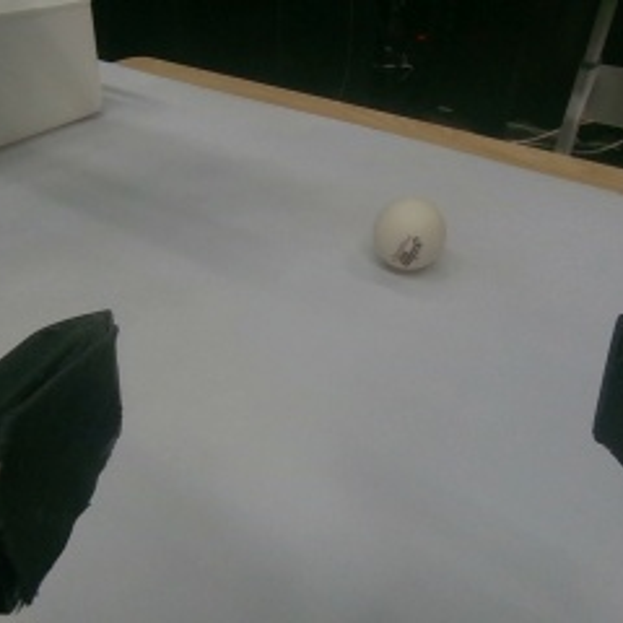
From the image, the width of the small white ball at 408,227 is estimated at 0.037 meters.
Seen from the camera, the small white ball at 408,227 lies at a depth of 0.296 meters.
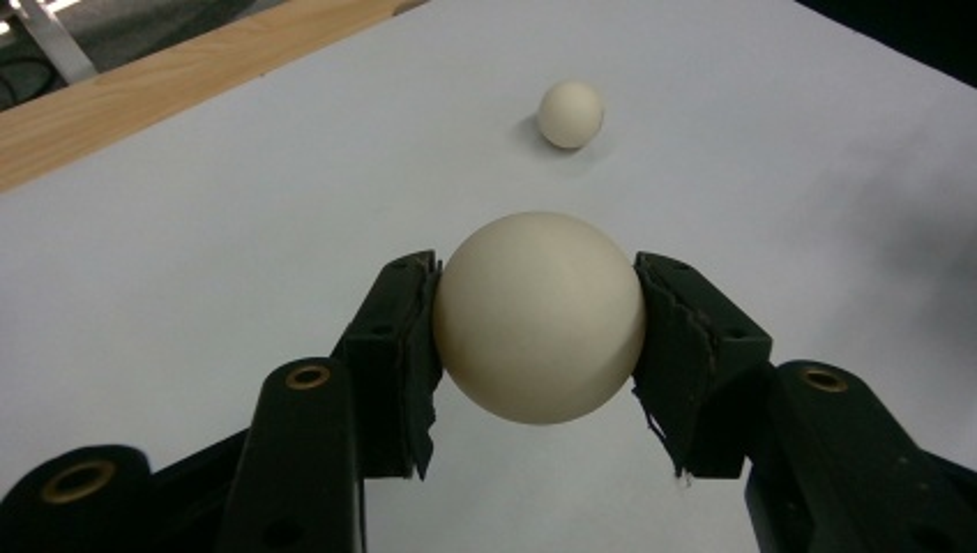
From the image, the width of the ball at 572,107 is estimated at 0.038 meters.
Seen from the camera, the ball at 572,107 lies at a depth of 0.292 meters.
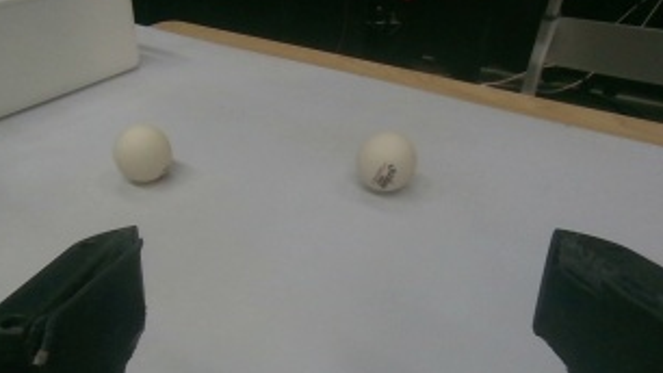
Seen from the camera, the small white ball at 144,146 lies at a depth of 0.316 meters.
